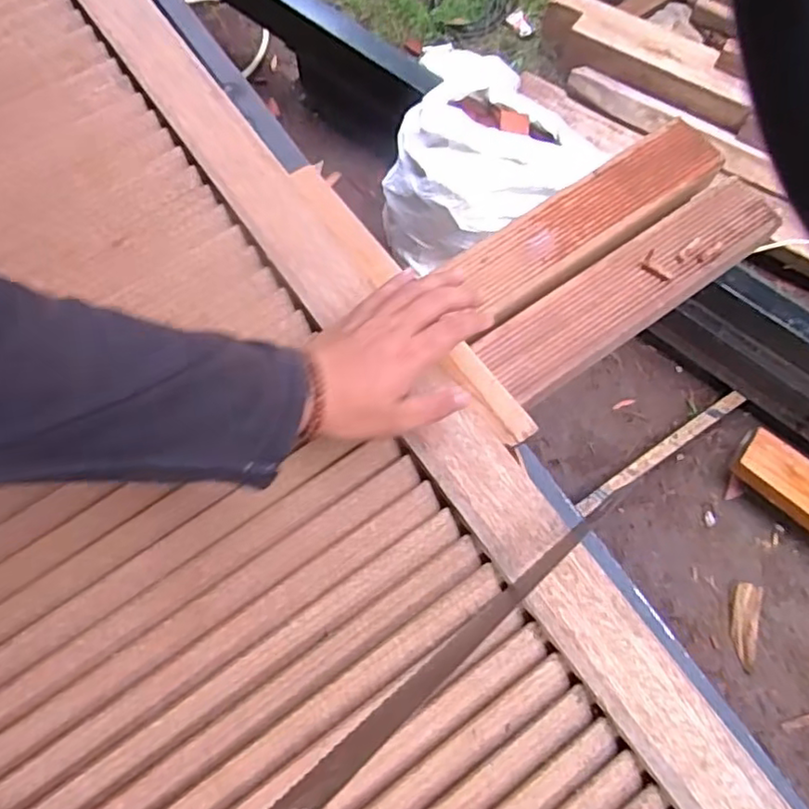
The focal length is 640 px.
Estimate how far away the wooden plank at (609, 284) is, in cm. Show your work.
Opposite edges: (497, 378), (764, 198)
Actual span: about 30.2 cm
Span in the image = sqrt((764 - 497)^2 + (378 - 198)^2) = 322 px
Distance from the camera = focal length * actual span / span in the image = 640 * 30.2 / 322 = 60.0 cm
